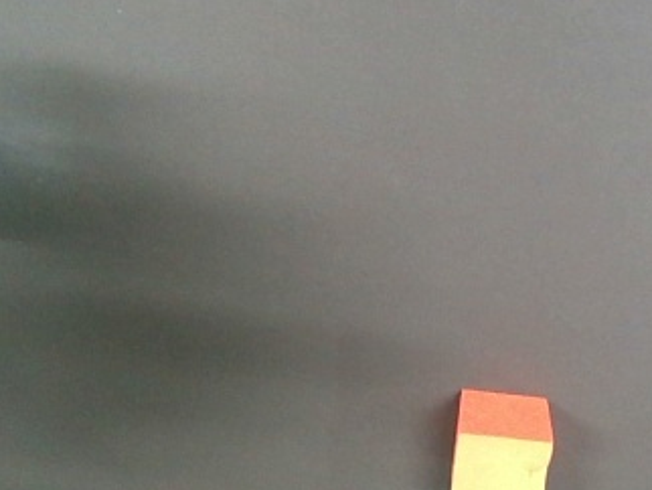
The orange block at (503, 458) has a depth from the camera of 18.9 inches.
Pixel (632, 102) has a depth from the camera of 18.2 inches.
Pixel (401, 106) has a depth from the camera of 19.3 inches.
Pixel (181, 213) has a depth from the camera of 21.2 inches.
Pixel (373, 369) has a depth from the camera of 21.4 inches.
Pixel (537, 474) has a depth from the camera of 18.8 inches.
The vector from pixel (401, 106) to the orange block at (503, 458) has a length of 9.1 inches.
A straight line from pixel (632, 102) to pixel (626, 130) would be 0.7 inches long.
